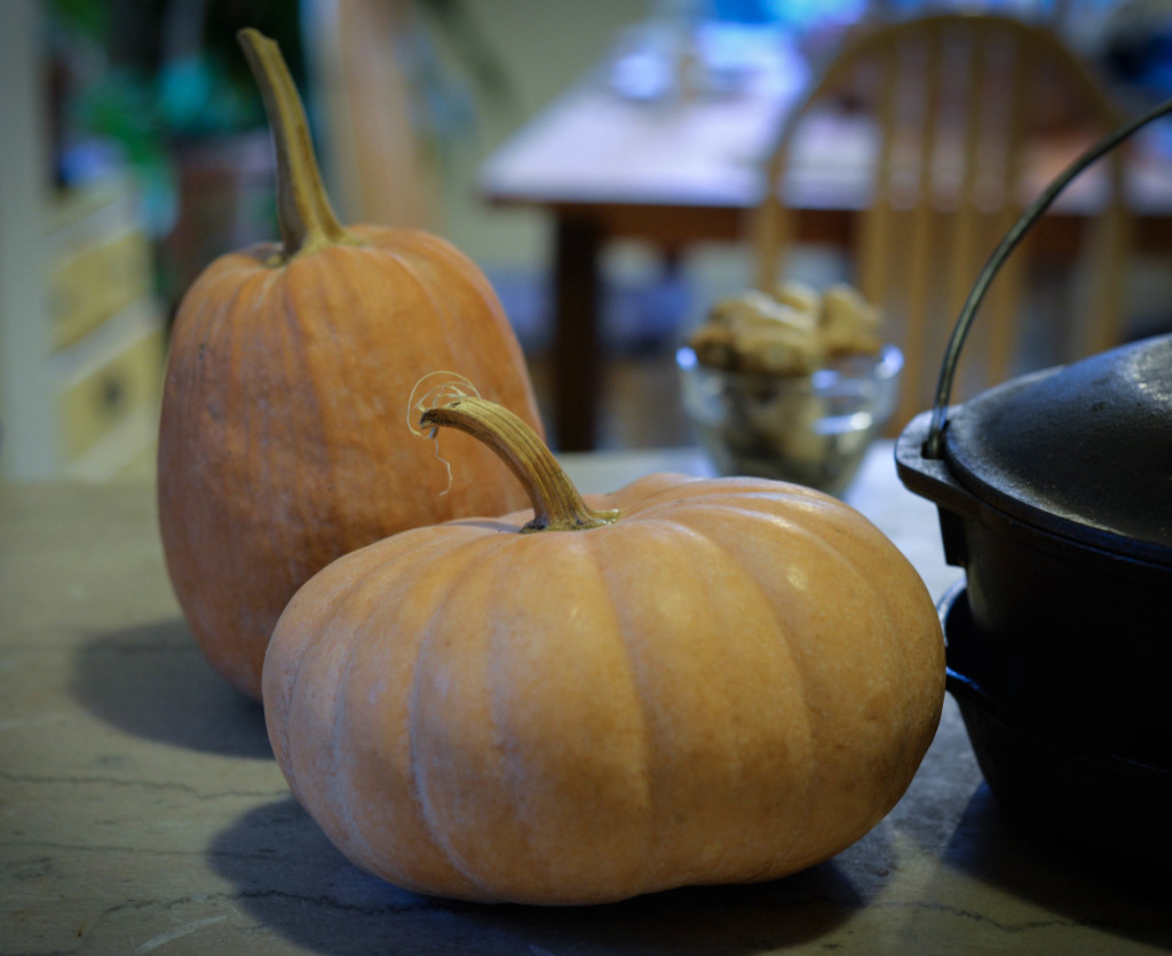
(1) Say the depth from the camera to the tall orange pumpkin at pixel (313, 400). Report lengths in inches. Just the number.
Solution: 35.5
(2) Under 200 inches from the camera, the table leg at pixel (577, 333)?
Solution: Yes.
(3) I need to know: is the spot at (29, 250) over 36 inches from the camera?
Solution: Yes.
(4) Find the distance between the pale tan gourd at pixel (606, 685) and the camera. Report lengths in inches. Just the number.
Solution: 29.6
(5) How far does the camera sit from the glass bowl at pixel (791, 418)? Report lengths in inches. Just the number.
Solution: 45.7
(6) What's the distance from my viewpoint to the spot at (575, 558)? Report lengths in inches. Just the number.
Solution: 30.6
